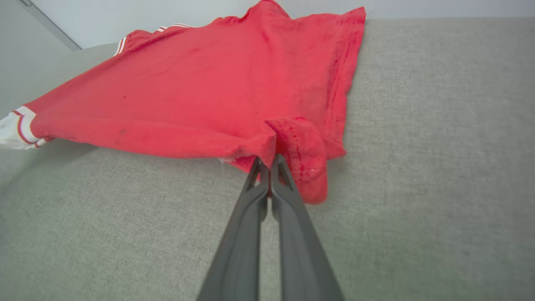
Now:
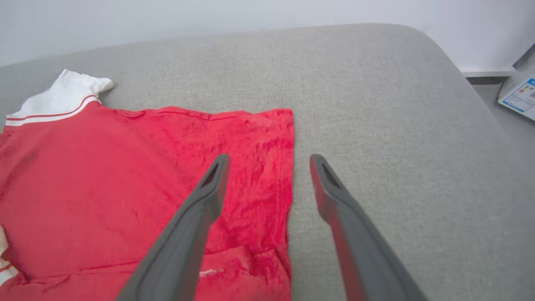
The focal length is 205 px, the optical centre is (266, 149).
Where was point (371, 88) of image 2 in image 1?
out of view
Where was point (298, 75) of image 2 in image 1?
[468, 109]
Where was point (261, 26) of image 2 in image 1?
[369, 12]
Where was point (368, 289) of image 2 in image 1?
on the gripper
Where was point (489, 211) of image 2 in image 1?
out of view
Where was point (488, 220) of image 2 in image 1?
out of view
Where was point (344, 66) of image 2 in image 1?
out of view
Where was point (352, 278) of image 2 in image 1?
on the gripper
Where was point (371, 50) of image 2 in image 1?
out of view
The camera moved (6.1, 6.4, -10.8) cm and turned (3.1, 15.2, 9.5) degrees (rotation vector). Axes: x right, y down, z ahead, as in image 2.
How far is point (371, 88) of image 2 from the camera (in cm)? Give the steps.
Match in image 1: out of view, so can't triangulate
Depth ≈ 28.3 cm
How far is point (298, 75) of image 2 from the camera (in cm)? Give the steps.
Match in image 1: (468, 109)
Lens distortion: too large to triangulate
Depth ≈ 30.4 cm
